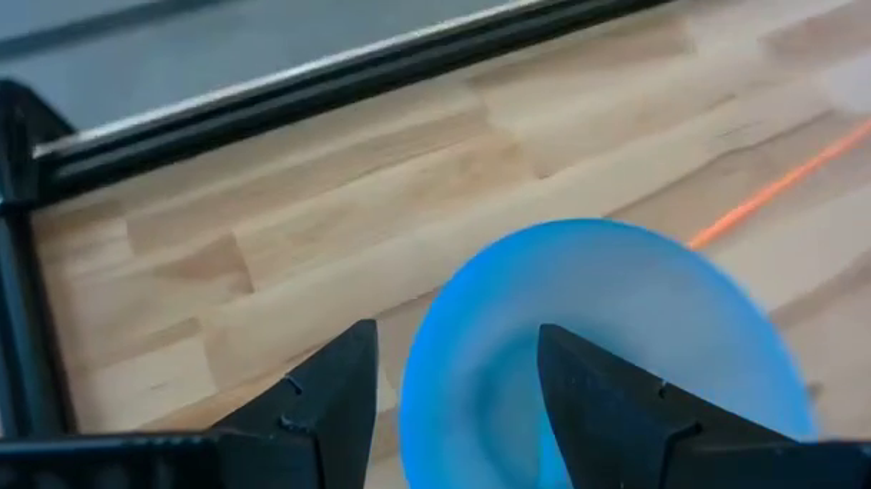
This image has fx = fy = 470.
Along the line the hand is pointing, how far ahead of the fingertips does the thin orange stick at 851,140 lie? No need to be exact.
about 0.23 m
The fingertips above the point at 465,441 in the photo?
yes
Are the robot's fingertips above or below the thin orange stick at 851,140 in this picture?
below
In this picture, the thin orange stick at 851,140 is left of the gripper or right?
right
